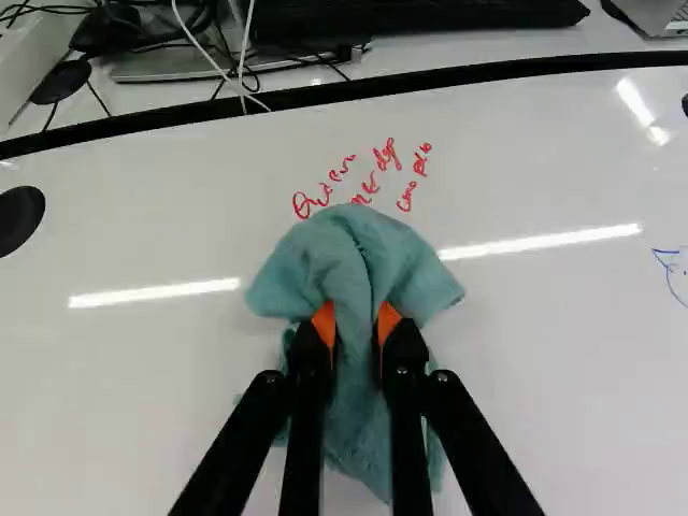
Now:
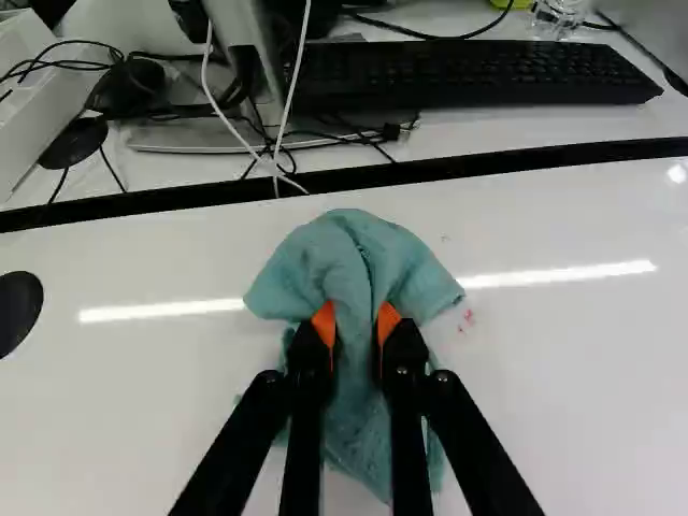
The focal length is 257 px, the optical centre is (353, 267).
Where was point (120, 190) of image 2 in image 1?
[107, 115]
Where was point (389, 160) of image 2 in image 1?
[345, 79]
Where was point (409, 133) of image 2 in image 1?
[361, 54]
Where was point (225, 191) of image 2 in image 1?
[202, 110]
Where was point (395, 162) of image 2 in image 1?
[350, 80]
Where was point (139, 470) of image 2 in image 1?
[139, 314]
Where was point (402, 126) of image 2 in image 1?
[354, 47]
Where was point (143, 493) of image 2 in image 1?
[143, 330]
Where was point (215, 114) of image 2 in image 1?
[185, 38]
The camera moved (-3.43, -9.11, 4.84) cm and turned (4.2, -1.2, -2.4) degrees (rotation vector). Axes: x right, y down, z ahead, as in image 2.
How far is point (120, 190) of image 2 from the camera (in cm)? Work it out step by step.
Match in image 1: (107, 115)
Lens distortion: too large to triangulate
Estimated depth ≈ 27.1 cm
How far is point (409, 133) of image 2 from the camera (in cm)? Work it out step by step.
Match in image 1: (361, 54)
Lens distortion: small
Corrected for the turn = (361, 54) rotated by (-4.2, 1.2, 2.4) degrees = (374, 84)
Parallax in y = 84 − 133 = -49 px
Pixels from centre = 84 − 267 = -183 px
Depth = (focal length × move down − pixels from centre × move ahead) / parallax = (257 × (-9.11) − (-183) × 4.84) / (-49) = (-2341.27 − (-885.72)) / (-49) = -1455.55 / (-49) = 29.7 cm
